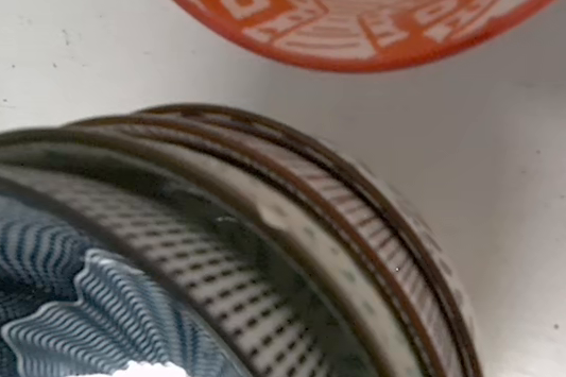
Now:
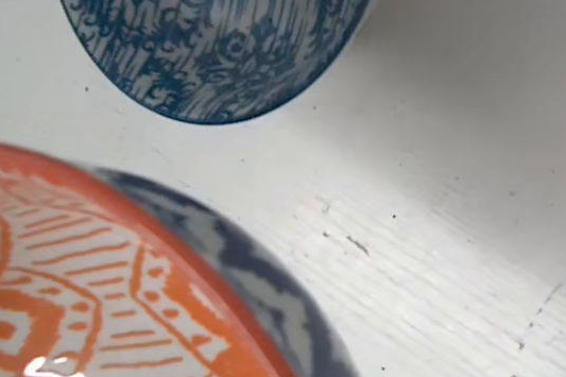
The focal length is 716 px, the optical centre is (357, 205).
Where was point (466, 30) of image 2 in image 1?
out of view
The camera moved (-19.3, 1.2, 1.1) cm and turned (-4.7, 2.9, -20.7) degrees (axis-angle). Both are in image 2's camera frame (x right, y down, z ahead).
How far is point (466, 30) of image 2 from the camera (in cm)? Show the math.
Match in image 1: out of view, so can't triangulate
Depth by eye ≈ 23.1 cm
